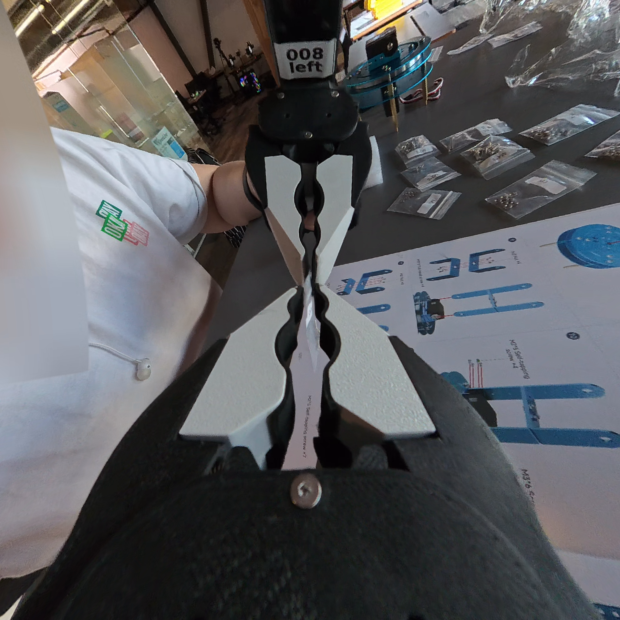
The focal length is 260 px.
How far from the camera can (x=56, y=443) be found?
20.5 cm

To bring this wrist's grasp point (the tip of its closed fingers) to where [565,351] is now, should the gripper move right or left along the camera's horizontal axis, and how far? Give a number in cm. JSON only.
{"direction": "right", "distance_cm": 14.1}

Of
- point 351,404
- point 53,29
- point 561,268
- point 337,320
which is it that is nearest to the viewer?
point 351,404

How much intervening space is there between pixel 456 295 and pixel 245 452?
0.621ft

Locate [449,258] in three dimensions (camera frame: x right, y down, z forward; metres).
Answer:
(0.119, -0.044, 0.221)

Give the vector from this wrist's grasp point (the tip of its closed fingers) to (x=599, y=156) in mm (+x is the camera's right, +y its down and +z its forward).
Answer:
(246, -116, 66)

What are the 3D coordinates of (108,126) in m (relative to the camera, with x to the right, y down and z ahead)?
(-1.999, -1.820, 2.574)

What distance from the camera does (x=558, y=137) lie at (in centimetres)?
25.0

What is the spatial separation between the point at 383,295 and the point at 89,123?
3.55 meters

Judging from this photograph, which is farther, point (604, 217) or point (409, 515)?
point (604, 217)

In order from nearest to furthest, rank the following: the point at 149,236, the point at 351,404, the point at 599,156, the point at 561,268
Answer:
1. the point at 351,404
2. the point at 561,268
3. the point at 599,156
4. the point at 149,236

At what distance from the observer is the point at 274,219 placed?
172mm

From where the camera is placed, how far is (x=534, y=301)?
168 millimetres

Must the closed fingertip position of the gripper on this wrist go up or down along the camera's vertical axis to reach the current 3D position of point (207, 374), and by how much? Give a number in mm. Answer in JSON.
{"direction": "down", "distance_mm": 33}

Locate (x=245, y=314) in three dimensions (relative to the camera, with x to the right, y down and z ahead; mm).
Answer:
(-71, 5, 289)

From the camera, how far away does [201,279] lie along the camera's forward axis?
1.164 ft

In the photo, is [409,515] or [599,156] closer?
[409,515]

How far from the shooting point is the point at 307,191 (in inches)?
8.61

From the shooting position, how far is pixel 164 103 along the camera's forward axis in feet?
10.28

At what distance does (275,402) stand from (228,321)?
23.8cm

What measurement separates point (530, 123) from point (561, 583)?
394 mm

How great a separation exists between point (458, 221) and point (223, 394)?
0.26m

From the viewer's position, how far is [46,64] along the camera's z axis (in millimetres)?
2518

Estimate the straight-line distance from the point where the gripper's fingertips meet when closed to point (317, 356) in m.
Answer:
0.06

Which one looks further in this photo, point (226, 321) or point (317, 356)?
point (226, 321)

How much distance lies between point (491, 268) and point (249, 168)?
19.4 centimetres

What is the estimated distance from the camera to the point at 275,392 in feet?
0.24
